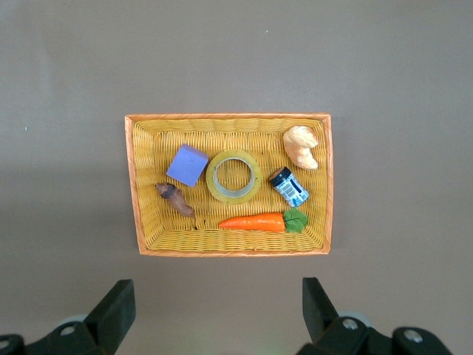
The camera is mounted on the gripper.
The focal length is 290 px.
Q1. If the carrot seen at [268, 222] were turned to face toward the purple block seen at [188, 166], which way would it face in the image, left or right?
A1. Left.

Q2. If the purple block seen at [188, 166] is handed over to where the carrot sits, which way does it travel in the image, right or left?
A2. Right.

